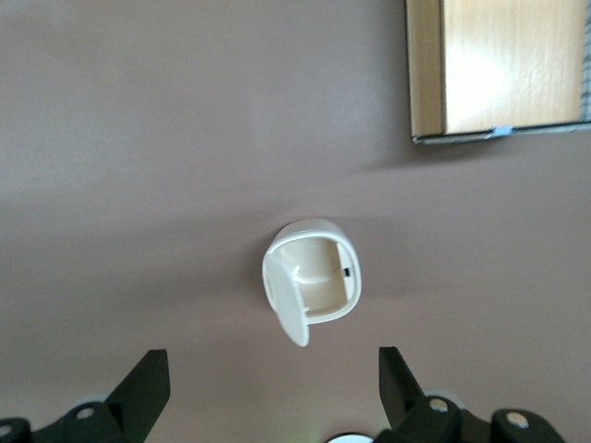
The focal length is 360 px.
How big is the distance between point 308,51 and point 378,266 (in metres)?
0.377

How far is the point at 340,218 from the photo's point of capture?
614 mm

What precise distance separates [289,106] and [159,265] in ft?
1.193

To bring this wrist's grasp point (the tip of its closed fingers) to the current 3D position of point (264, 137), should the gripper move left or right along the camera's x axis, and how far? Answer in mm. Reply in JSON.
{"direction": "left", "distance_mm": 49}

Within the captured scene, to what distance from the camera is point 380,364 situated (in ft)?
0.473

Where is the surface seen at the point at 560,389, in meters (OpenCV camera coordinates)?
(0.491, 0.314, 0.662)

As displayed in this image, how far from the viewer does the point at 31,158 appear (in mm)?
614

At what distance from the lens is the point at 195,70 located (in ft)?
1.888

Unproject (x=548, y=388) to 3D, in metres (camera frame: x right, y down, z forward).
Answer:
(0.467, 0.312, 0.663)

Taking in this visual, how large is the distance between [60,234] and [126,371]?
0.951ft

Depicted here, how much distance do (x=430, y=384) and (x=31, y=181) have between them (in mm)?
817

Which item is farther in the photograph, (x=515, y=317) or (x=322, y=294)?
(x=515, y=317)

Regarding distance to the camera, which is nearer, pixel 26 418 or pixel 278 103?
pixel 278 103

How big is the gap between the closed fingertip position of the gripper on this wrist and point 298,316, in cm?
27.4

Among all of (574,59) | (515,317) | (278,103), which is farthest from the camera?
(515,317)

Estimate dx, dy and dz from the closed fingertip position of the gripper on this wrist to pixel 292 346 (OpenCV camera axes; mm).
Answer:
(-4, 180, 511)

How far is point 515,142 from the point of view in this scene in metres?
0.578

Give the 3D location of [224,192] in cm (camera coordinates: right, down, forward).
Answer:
(-12.9, -5.1, 61.3)

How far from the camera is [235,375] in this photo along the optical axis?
2.240ft

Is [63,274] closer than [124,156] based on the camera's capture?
No

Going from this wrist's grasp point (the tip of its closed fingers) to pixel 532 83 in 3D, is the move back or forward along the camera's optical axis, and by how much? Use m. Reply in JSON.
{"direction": "forward", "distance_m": 0.260}

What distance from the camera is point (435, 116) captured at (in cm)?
46.8

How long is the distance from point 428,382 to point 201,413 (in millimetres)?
446

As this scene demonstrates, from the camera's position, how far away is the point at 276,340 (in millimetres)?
664

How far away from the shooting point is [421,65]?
1.744 feet

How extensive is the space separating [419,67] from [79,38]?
0.545 meters

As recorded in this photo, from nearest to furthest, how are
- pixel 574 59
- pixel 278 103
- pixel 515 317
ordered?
pixel 574 59 → pixel 278 103 → pixel 515 317
